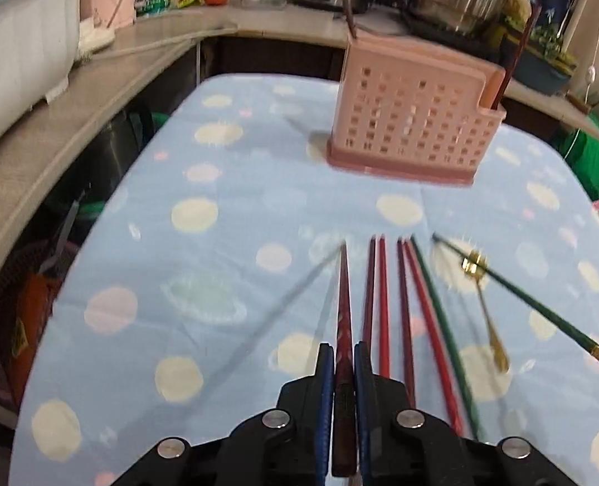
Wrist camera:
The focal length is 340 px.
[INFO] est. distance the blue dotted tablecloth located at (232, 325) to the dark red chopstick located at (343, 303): 0.088 m
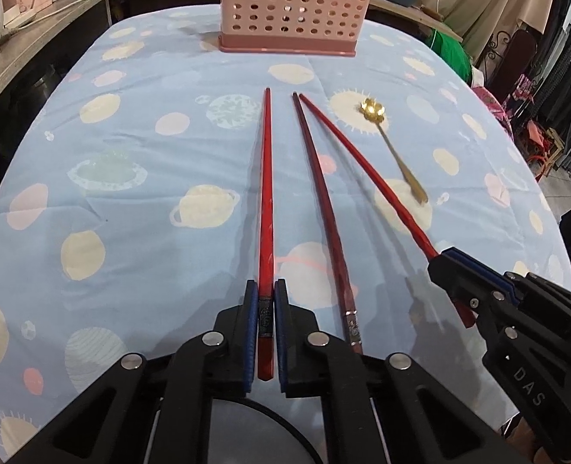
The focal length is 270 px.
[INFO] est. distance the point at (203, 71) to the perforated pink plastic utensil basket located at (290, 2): 0.131 m
